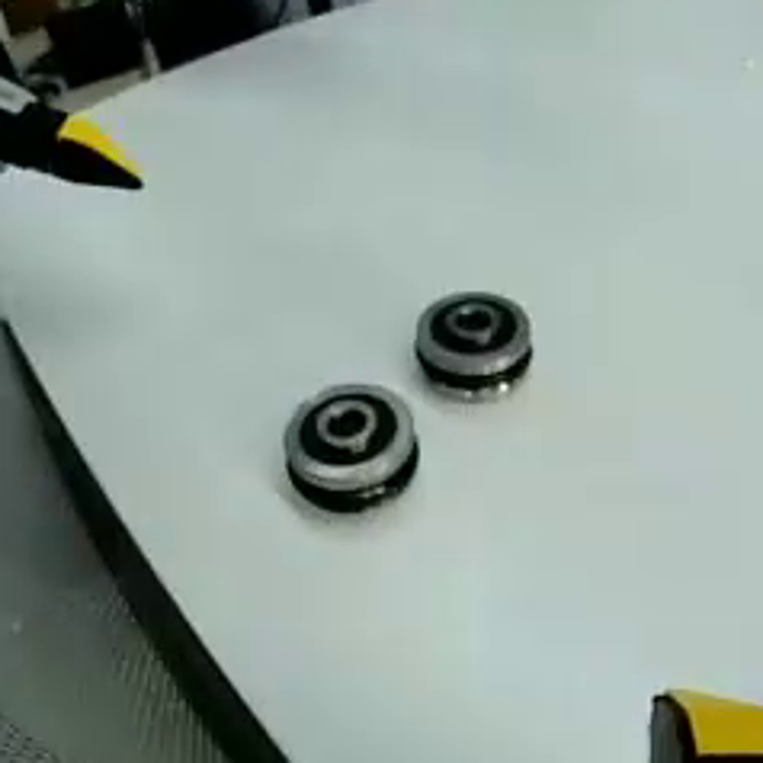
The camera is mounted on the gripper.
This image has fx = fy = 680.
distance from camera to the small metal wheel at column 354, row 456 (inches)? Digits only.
8.0

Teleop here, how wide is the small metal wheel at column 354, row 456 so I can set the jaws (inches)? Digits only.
1.6

